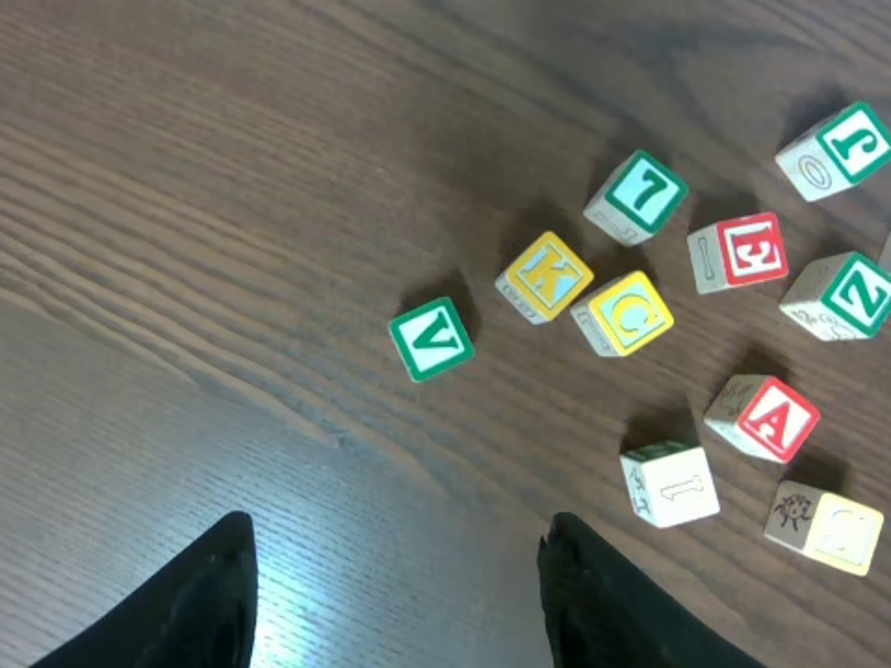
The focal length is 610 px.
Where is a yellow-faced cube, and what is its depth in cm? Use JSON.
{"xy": [544, 279], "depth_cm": 27.1}
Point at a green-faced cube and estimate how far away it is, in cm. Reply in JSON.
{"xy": [841, 297], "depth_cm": 27.1}
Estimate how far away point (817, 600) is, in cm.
29.4
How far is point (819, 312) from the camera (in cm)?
27.9
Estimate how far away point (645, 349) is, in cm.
30.0
